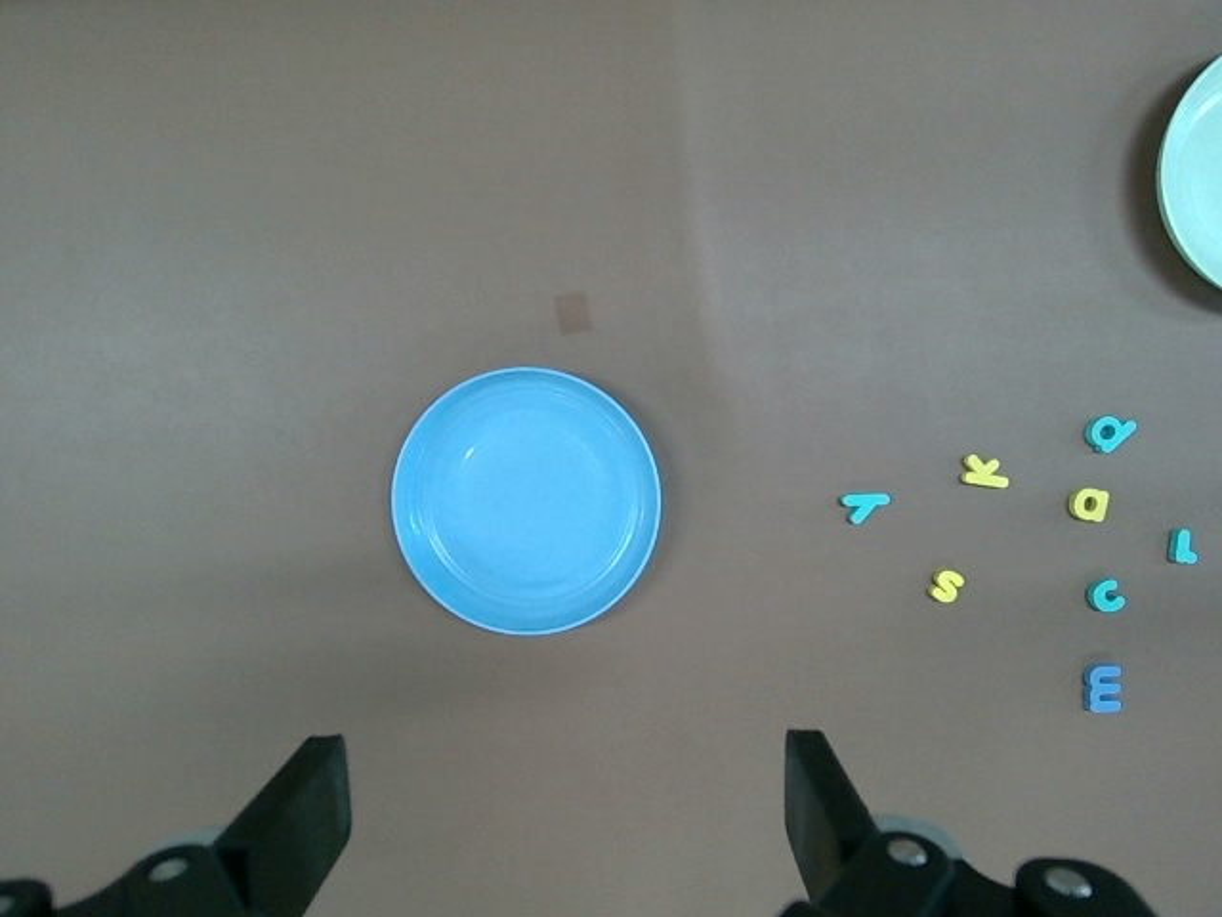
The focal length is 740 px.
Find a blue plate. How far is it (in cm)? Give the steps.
Location: (527, 488)
Opposite edges: (392, 500), (659, 500)
Size in pixels = 659 − 392 = 267 px
Actual size ≈ 19.8 cm
Depth = focal length × actual size ÷ size in pixels = 740 × 19.8 ÷ 267 = 54.9 cm
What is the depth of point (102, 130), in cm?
55.9
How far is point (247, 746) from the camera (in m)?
0.58
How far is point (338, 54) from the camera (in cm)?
55.2
